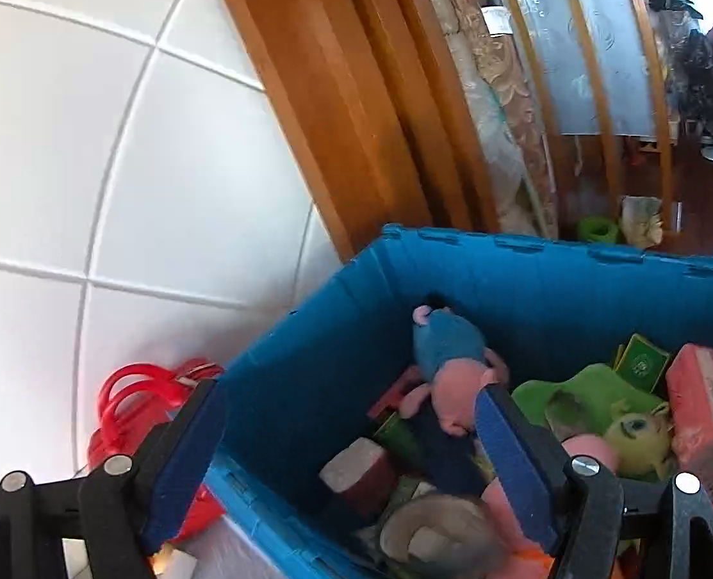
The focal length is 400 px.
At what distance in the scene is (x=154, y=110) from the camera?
554 mm

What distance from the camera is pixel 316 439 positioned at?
1.751 ft

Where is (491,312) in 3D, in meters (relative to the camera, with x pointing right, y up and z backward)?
(0.181, -0.031, -0.508)

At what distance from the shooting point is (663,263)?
0.998 ft

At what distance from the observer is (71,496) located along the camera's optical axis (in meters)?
0.06

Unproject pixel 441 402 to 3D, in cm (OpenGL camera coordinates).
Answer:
(9.8, -13.0, -43.3)

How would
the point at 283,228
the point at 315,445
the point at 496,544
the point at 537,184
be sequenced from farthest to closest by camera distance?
1. the point at 537,184
2. the point at 283,228
3. the point at 315,445
4. the point at 496,544

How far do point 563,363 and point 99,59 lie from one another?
0.84 meters

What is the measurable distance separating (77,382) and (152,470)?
640mm

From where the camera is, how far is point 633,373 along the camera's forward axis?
0.34 metres

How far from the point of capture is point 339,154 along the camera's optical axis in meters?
0.70

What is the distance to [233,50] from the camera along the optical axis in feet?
2.05

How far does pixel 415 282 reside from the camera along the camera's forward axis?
581 millimetres

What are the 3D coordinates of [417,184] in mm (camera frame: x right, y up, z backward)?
(130, 219, -799)

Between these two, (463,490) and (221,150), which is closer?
(463,490)

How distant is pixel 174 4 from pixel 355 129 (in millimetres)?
436

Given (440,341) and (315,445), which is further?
(315,445)

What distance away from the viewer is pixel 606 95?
98.3cm

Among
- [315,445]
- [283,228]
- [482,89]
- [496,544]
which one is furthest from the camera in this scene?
[482,89]

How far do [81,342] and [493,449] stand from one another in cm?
65.8

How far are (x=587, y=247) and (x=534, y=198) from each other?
83.8 centimetres

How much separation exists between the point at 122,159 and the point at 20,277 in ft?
0.84

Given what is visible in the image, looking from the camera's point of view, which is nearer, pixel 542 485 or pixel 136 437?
pixel 542 485
